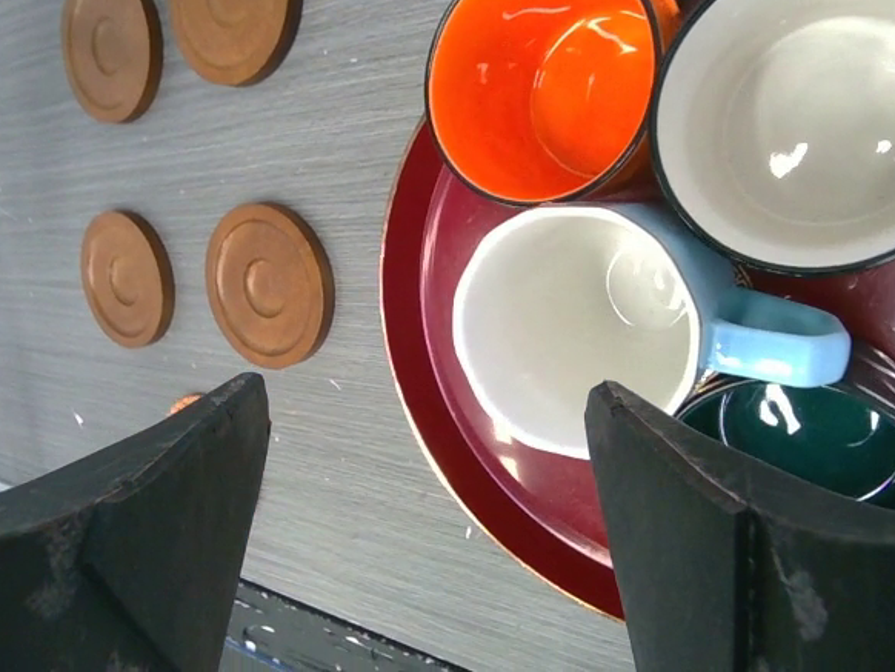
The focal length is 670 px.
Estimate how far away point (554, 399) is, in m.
0.23
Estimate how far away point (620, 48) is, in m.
0.29
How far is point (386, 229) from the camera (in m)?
0.35
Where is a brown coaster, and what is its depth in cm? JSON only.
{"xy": [268, 272], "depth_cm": 43.5}
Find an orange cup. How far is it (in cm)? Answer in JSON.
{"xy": [549, 40], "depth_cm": 29.1}
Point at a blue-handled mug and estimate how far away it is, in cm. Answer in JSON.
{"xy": [598, 296], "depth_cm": 28.5}
